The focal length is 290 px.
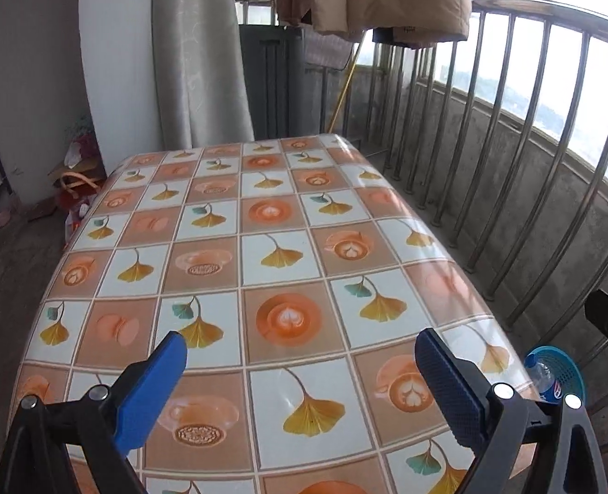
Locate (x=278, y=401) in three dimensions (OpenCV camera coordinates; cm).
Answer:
(-2.1, 13.1, 21.7)

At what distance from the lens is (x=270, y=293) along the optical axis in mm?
312

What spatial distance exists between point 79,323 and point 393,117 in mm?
1686

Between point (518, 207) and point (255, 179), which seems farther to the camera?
point (518, 207)

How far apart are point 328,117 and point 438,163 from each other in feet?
2.52

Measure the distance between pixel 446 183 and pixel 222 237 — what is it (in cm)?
108.7

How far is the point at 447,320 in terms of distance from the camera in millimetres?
278

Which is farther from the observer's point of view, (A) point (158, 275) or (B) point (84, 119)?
(B) point (84, 119)

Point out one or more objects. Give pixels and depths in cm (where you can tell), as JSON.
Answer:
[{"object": "blue label", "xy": [549, 387]}, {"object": "orange-and-white leaf-print oilcloth", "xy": [254, 247], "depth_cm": 37.1}]

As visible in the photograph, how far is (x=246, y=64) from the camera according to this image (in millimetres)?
853

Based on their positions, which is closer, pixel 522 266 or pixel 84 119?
pixel 522 266

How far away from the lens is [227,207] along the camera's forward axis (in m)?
0.44

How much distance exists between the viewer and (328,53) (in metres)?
1.20

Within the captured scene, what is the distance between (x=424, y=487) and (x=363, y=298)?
0.682 ft

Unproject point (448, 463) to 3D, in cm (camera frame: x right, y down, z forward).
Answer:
(12.1, 17.8, 16.3)

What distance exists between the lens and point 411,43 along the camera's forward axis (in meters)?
0.80

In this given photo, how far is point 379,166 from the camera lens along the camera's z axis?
1486mm

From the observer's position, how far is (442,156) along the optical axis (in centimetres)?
115.9
